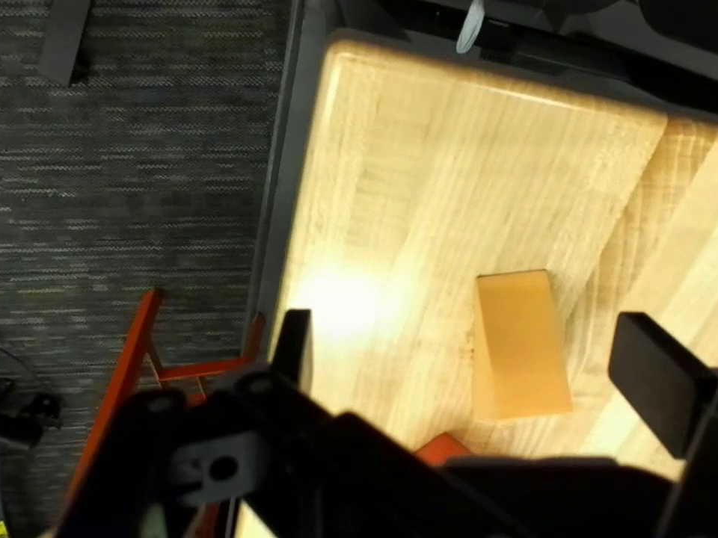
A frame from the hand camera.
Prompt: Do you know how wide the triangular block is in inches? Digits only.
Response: 1.9

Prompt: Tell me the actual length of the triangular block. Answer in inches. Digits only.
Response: 2.9

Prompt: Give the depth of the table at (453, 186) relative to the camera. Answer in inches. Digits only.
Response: 10.4

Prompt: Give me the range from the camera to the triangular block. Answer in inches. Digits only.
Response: 11.0

